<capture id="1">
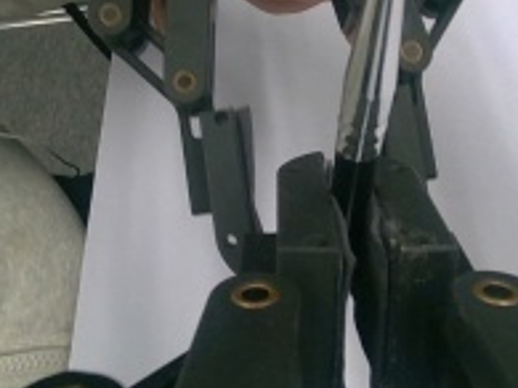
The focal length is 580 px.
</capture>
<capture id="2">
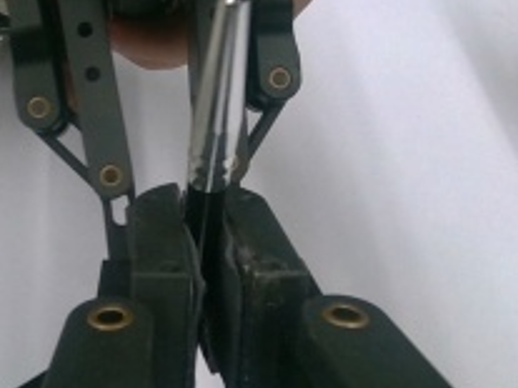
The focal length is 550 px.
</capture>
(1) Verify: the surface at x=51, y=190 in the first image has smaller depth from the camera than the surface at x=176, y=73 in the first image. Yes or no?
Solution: no
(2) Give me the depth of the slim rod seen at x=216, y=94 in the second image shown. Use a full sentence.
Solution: The estimated depth of the slim rod seen at x=216, y=94 in the second image shown from the camera is 8.2 centimeters.
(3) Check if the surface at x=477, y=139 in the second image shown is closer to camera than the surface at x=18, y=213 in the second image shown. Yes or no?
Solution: no
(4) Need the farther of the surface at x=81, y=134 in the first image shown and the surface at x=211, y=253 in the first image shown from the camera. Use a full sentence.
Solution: Between the surface at x=81, y=134 in the first image shown and the surface at x=211, y=253 in the first image shown, the more distant from the lens is the surface at x=81, y=134 in the first image shown.
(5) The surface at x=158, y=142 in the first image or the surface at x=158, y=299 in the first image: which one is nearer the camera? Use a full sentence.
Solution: Of the surface at x=158, y=142 in the first image and the surface at x=158, y=299 in the first image, nearest the camera position is the surface at x=158, y=299 in the first image.
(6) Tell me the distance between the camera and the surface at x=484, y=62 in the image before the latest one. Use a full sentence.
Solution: From the lens, the surface at x=484, y=62 in the image before the latest one is about 27.8 centimeters away.
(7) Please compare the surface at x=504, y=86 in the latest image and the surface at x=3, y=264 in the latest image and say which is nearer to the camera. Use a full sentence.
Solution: Weighing the surface at x=504, y=86 in the latest image against the surface at x=3, y=264 in the latest image for camera distance, the nearer is the surface at x=3, y=264 in the latest image.
